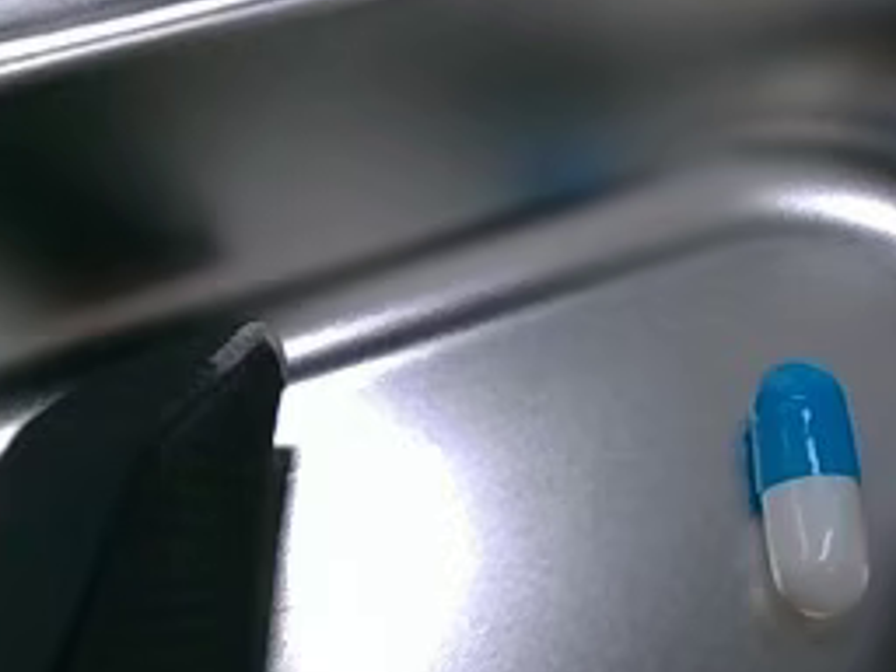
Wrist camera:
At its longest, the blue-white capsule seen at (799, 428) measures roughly 20 millimetres.
